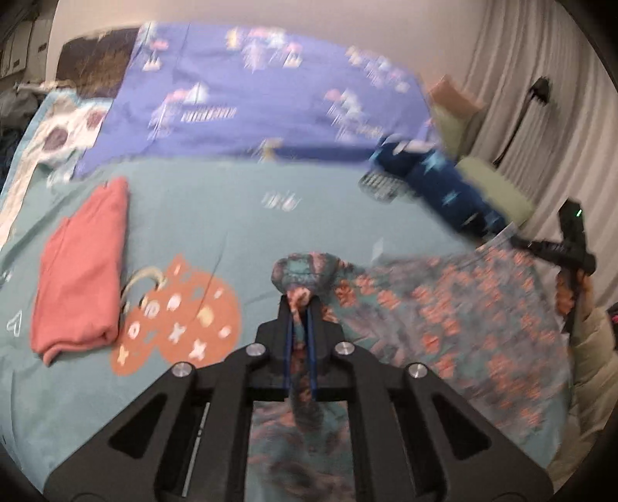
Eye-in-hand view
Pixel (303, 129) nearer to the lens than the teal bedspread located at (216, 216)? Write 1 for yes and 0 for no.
0
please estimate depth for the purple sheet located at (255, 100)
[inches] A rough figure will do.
The camera is 27 in from the purple sheet located at (255, 100).
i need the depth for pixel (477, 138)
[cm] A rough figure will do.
Roughly 114 cm from the viewpoint.
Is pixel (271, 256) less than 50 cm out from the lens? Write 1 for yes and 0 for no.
1
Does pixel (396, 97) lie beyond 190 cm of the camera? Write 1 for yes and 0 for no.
0
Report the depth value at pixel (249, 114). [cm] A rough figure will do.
Estimated at 64 cm.
